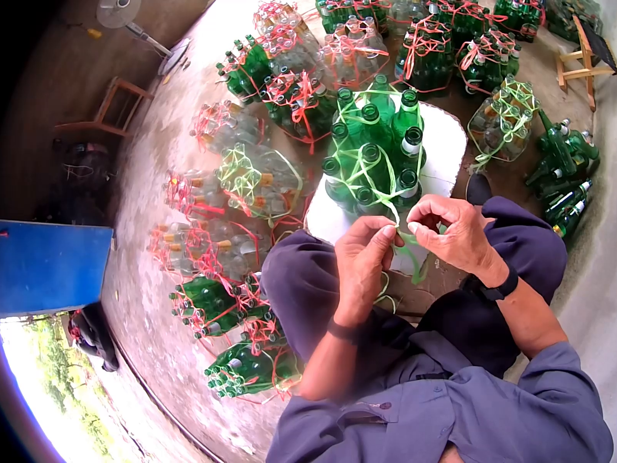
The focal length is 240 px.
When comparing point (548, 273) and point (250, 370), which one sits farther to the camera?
point (250, 370)

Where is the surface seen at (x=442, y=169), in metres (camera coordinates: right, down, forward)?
(0.332, -0.158, 0.516)

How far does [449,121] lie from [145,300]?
189.9 centimetres

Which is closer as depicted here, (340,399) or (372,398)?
(372,398)

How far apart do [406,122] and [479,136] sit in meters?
0.387

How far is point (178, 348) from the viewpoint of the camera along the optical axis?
46.12 inches

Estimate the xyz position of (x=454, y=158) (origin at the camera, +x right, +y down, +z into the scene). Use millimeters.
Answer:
(366, -189, 502)

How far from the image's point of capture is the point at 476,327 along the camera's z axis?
1.081ft

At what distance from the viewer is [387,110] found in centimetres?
41.9

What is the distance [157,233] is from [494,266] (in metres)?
1.149

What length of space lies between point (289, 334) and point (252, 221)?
672mm

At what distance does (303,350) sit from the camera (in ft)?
1.261

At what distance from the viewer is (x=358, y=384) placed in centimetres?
35.5

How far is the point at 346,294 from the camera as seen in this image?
0.306 m

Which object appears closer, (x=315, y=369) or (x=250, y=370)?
(x=315, y=369)

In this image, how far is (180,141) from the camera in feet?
4.070

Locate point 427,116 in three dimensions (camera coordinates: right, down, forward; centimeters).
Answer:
(30.6, -31.1, 52.2)

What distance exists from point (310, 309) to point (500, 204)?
45.3 cm

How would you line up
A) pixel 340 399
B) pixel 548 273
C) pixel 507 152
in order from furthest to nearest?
pixel 507 152, pixel 340 399, pixel 548 273

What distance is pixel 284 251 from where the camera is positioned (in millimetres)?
376

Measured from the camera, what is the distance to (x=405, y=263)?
0.822 meters

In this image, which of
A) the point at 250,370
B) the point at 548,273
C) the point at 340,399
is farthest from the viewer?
the point at 250,370

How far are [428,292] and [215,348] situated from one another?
3.321 feet
